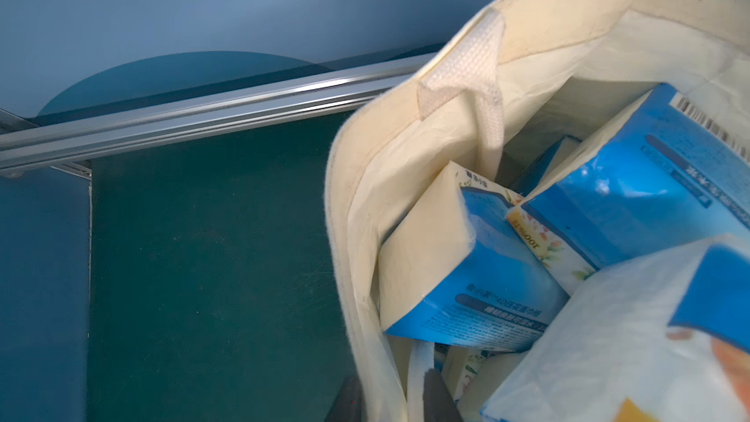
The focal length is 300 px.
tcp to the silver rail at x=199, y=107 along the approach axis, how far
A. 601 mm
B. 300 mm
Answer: B
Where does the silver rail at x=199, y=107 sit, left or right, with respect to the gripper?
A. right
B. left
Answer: B
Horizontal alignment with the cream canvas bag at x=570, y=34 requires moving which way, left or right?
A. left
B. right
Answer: B
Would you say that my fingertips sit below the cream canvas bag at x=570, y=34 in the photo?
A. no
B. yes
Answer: B
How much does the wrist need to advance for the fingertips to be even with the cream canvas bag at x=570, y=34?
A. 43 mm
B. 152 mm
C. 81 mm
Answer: C
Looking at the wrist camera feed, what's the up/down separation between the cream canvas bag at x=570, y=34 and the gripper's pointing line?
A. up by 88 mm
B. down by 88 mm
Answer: A
